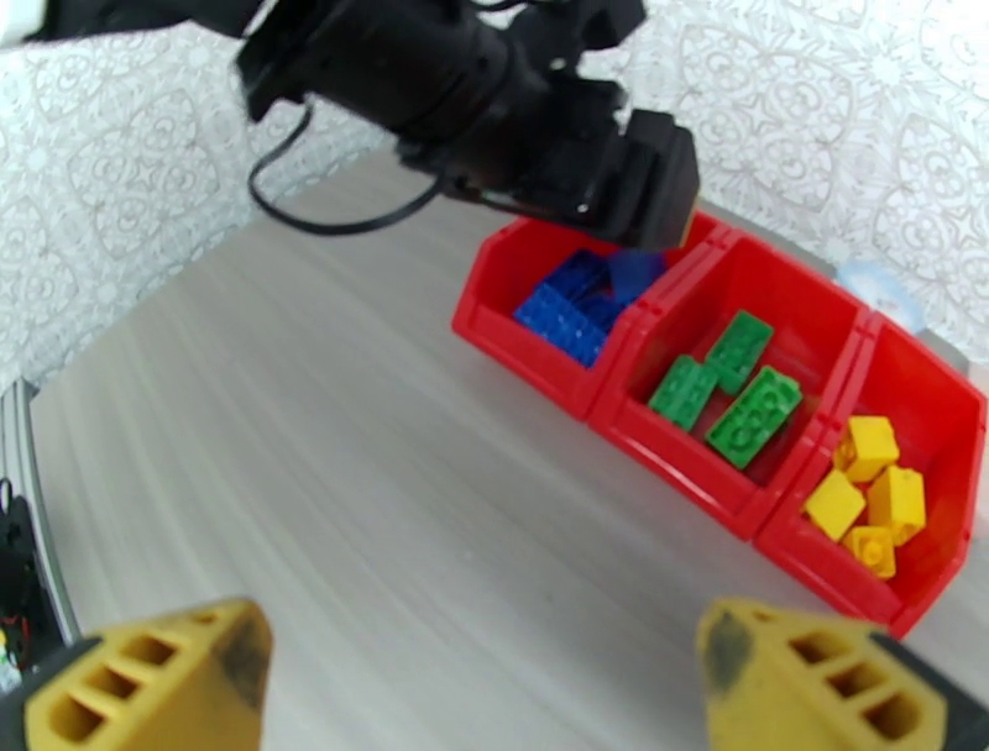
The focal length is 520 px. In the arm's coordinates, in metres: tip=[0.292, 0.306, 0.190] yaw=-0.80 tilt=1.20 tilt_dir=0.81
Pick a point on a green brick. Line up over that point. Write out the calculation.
Green brick: at (770, 397)
Spot straight below the gripper: (533, 704)
Error right in the image ~ 0.160 m
Error up in the image ~ 0.160 m
Image right, in the arm's axes = (cos(yaw), sin(yaw)) = (cos(-0.80), sin(-0.80)) = (0.697, -0.717)
Image up, in the arm's axes = (-sin(yaw), cos(yaw)) = (0.717, 0.697)
Move = error right * image right + error up * image up = 0.160 * (0.697, -0.717) + 0.160 * (0.717, 0.697) = (0.226, -0.003) m
Target = tip + move = (0.292, 0.306) + (0.226, -0.003) = (0.518, 0.303) m
Distance to move = sqrt(0.226**2 + (-0.003)**2) = 0.226 m
Lined up before moving (within 0.02 m)? 0.226 >= 0.02, so no
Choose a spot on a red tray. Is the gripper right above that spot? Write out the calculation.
Red tray: at (819, 321)
Spot straight below the gripper: (533, 704)
Error right in the image ~ 0.218 m
Error up in the image ~ 0.211 m
Image right, in the arm's axes = (cos(yaw), sin(yaw)) = (cos(-0.80), sin(-0.80)) = (0.697, -0.717)
Image up, in the arm's axes = (-sin(yaw), cos(yaw)) = (0.717, 0.697)
Move = error right * image right + error up * image up = 0.218 * (0.697, -0.717) + 0.211 * (0.717, 0.697) = (0.303, -0.009) m
Target = tip + move = (0.292, 0.306) + (0.303, -0.009) = (0.595, 0.297) m
Distance to move = sqrt(0.303**2 + (-0.009)**2) = 0.303 m
Lined up (within 0.02 m)? 0.303 >= 0.02, so no
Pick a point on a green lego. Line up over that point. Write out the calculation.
Green lego: at (743, 342)
Spot straight below the gripper: (533, 704)
Error right in the image ~ 0.160 m
Error up in the image ~ 0.215 m
Image right, in the arm's axes = (cos(yaw), sin(yaw)) = (cos(-0.80), sin(-0.80)) = (0.697, -0.717)
Image up, in the arm's axes = (-sin(yaw), cos(yaw)) = (0.717, 0.697)
Move = error right * image right + error up * image up = 0.160 * (0.697, -0.717) + 0.215 * (0.717, 0.697) = (0.266, 0.035) m
Target = tip + move = (0.292, 0.306) + (0.266, 0.035) = (0.558, 0.341) m
Distance to move = sqrt(0.266**2 + 0.035**2) = 0.268 m
Lined up before moving (within 0.02 m)? 0.268 >= 0.02, so no
